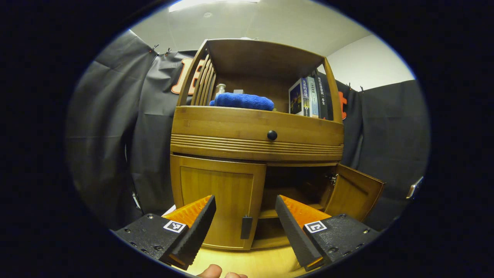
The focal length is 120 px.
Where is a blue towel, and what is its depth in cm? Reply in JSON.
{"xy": [241, 100], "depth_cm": 33.6}
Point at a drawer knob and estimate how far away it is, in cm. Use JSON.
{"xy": [272, 134], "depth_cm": 29.1}
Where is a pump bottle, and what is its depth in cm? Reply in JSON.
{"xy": [220, 90], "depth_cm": 54.9}
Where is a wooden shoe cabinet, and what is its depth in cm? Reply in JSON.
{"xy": [254, 133], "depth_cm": 29.6}
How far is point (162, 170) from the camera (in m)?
0.58
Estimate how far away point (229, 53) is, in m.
0.47
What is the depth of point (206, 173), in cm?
29.8
